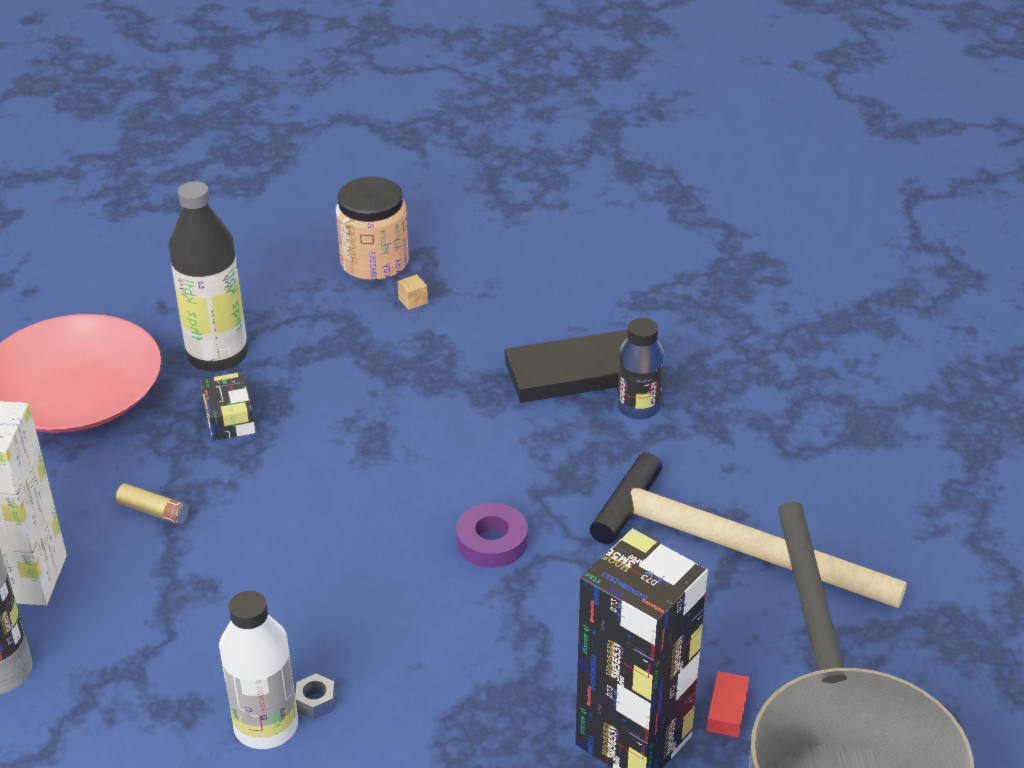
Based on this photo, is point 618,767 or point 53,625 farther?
point 53,625

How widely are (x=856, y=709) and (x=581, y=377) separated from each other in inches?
20.02

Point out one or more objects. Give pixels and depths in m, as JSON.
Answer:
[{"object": "bottle", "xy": [207, 284], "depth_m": 1.752}]

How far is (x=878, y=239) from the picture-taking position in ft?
6.57

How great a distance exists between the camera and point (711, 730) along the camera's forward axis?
1.45m

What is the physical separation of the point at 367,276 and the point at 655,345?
387 millimetres

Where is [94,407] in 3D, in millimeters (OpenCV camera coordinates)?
(-433, 24, 1776)

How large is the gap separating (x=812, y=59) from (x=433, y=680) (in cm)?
118.1

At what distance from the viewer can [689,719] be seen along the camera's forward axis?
4.689 feet

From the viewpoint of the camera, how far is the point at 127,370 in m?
1.81

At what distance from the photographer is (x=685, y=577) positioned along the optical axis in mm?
1313

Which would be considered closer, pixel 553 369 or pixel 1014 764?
pixel 1014 764

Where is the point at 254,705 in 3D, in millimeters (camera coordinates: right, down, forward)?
(-212, 264, 1408)

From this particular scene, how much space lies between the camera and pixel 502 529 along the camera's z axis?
163.6cm

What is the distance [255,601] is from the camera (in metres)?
1.37

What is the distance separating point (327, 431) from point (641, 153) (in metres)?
0.63

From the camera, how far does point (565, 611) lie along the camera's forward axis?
5.122ft
